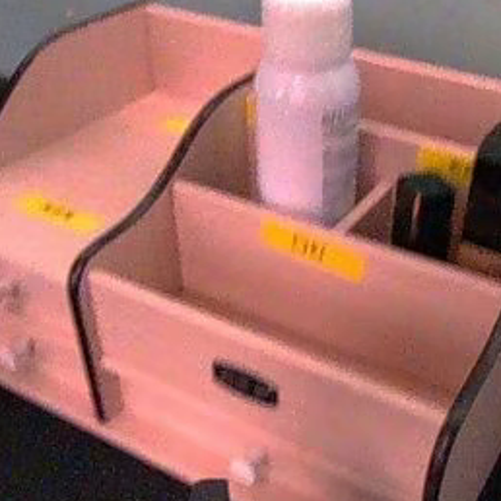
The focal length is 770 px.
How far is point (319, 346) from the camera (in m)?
0.346
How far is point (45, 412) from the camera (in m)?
0.371
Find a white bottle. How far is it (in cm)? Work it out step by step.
Location: (307, 74)
Opposite edges: (257, 100), (358, 100)
Apparent size = 358 − 257 = 101 px
Physical size ≈ 4.1 cm
Depth = focal length × physical size / apparent size = 770 × 4.1 / 101 = 31.3 cm
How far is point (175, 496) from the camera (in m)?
0.335
